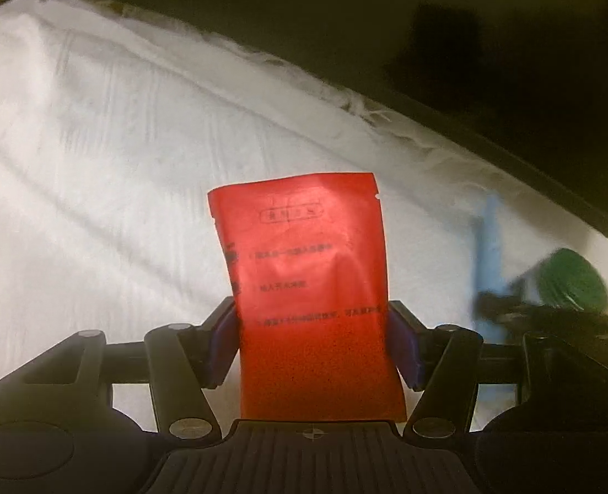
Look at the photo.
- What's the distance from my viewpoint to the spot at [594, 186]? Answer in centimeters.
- 30.5cm
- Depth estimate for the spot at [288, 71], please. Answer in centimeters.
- 35.6cm
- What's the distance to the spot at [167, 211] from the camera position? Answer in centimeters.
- 24.1cm
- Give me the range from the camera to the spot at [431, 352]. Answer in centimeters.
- 10.0cm
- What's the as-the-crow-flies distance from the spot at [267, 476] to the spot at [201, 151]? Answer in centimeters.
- 24.7cm
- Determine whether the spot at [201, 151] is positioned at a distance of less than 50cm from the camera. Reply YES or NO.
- YES
